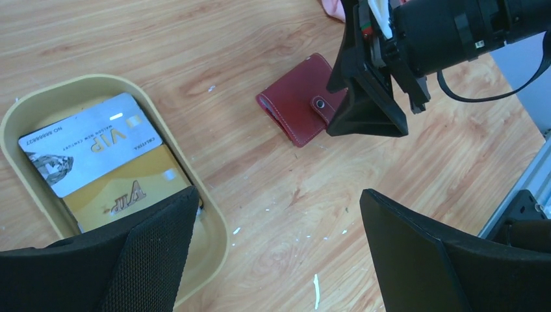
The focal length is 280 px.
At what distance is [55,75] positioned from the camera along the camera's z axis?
0.250 m

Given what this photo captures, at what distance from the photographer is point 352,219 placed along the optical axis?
1.086 ft

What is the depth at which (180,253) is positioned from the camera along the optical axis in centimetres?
12.4

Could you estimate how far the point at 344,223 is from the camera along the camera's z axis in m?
0.325

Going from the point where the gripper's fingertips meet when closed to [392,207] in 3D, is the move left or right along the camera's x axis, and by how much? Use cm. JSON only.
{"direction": "right", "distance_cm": 4.5}

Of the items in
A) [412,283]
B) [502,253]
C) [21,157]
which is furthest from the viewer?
[21,157]

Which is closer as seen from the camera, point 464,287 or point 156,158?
point 464,287

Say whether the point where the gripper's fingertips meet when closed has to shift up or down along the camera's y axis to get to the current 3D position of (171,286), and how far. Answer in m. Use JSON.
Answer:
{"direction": "down", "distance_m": 0.034}

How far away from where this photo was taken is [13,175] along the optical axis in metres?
0.222

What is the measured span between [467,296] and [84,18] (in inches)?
13.98

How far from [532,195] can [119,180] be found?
0.603m

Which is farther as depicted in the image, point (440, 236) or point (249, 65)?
point (249, 65)

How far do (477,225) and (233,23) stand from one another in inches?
17.25

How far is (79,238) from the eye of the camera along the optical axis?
0.081 meters

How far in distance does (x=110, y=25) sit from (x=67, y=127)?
0.124m

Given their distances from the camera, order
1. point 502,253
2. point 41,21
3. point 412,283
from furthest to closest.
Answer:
point 41,21
point 412,283
point 502,253

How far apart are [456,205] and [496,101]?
24.4 cm

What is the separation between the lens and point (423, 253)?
0.084 meters

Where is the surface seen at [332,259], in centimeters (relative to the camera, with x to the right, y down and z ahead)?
(5.7, 11.0, 30.9)

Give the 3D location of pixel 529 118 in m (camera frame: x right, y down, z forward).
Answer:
(0.478, -0.077, 0.532)

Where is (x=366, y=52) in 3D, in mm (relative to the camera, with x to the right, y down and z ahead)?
(57, -71, 185)

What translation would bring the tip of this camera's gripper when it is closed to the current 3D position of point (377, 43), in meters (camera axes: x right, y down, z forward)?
(0.064, -0.093, 0.032)

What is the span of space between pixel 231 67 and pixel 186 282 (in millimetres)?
224

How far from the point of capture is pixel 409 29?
19.1 centimetres

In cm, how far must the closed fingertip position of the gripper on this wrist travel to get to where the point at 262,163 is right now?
15.7

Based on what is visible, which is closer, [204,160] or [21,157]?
[21,157]

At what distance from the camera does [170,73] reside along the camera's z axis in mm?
290
